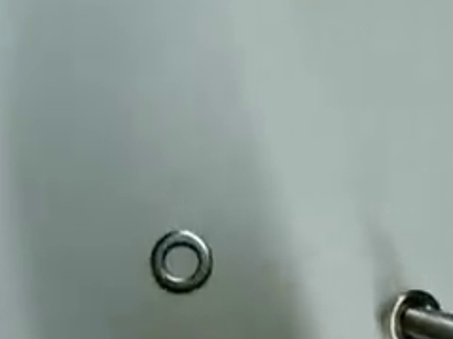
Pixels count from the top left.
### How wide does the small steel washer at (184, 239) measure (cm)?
1.9 centimeters

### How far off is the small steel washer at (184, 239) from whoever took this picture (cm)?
12.3 centimeters

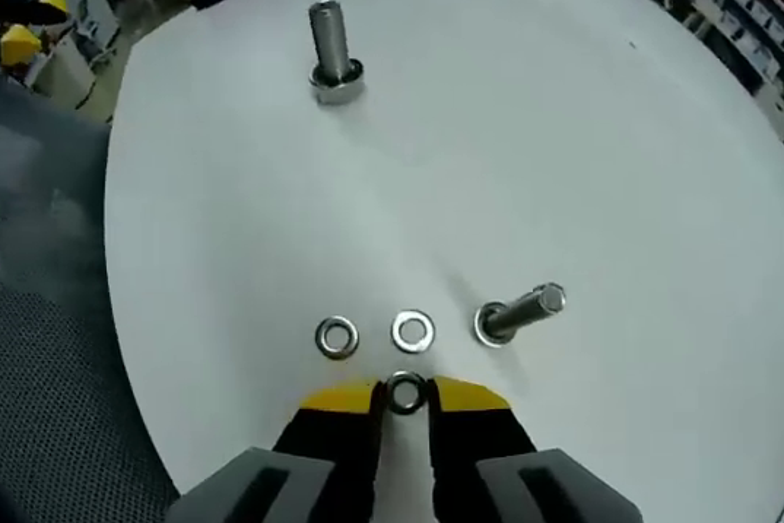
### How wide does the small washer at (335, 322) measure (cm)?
1.9 centimeters

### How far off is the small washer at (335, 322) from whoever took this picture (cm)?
13.3 centimeters

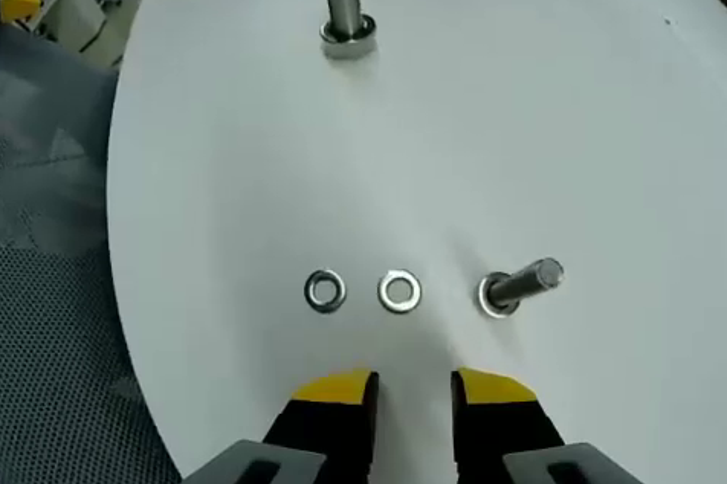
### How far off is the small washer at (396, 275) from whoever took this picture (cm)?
14.3 centimeters

